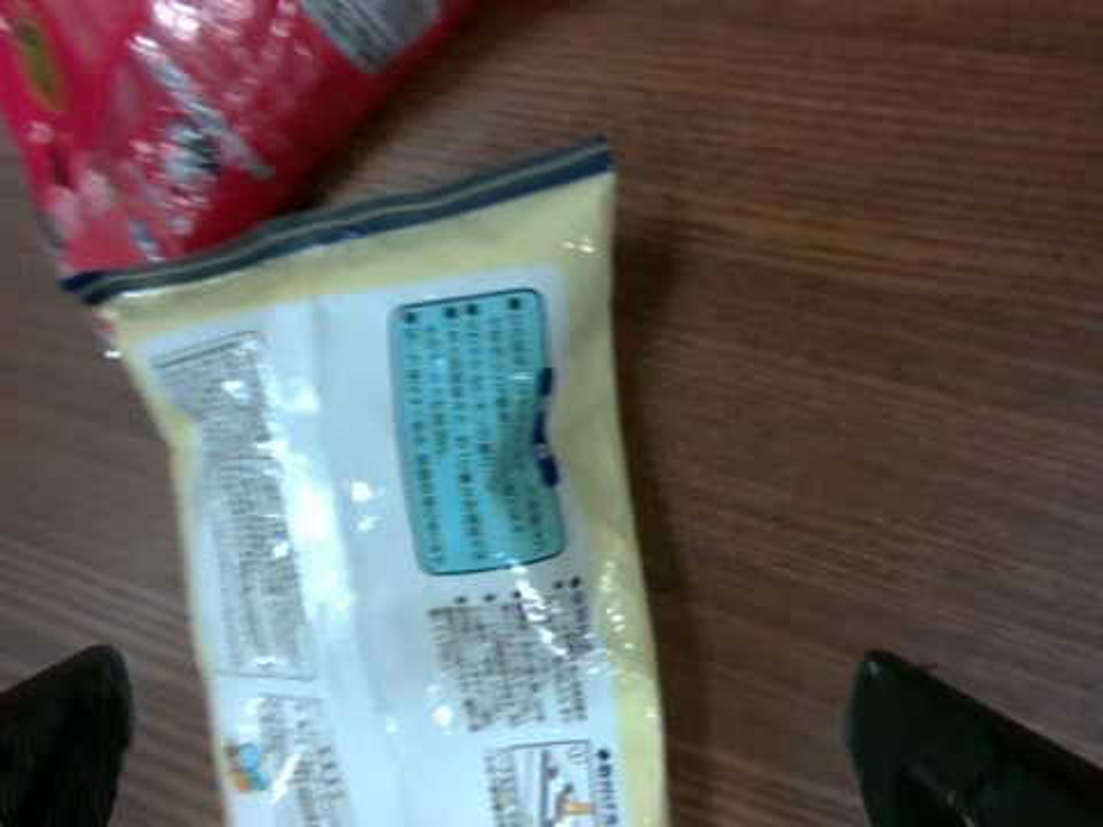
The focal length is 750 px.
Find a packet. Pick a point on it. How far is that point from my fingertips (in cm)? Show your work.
Where the fingertips would meet: at (487, 684), depth ~ 9.5 cm
Packet: at (371, 352), depth ~ 16.1 cm
Forward = object depth - fingertip depth = 16.1 - 9.5 = 6.6 cm
Right of the fingertips ~ -2.5 cm
Down from the fingertips ~ -4.7 cm
Total distance = sqrt(forward**2 + right**2 + down**2) = sqrt(6.6**2 + (-2.5)**2 + (-4.7)**2) = 8.5 cm
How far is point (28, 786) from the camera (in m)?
0.075
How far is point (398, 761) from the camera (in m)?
0.174
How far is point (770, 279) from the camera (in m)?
0.172
